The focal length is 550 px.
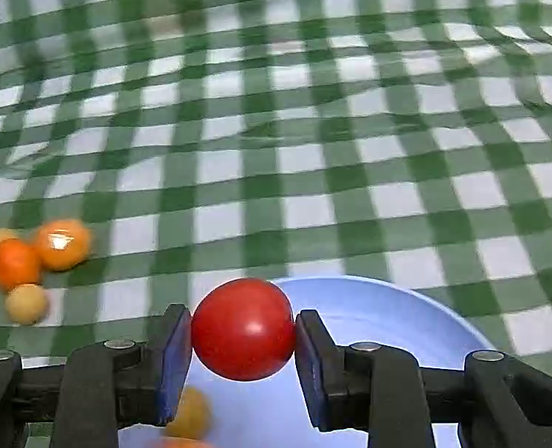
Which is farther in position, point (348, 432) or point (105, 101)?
point (105, 101)

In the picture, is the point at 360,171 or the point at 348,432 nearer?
the point at 348,432

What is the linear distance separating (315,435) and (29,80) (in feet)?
1.620

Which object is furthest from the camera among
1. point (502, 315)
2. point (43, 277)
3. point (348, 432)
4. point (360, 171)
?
point (360, 171)

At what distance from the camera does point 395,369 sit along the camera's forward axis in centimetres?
9.2

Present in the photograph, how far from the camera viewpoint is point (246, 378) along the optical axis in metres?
0.140

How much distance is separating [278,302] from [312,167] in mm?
272

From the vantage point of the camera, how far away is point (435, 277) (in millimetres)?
330

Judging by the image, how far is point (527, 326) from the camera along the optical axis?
296 mm

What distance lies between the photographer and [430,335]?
280 mm

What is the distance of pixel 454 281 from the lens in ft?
1.070

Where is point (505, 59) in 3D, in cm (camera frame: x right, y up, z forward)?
(21.5, 15.0, 46.6)

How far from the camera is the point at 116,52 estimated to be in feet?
1.811

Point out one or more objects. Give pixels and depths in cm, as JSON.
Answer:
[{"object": "red tomato", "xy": [243, 337], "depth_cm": 13.6}, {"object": "blue plate", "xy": [426, 310], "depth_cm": 28.3}]

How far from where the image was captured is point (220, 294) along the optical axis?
0.476 feet

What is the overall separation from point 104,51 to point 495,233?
432 mm

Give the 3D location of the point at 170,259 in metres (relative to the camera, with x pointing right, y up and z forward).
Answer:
(-0.069, -0.024, 0.361)

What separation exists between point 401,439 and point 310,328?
2.23 inches
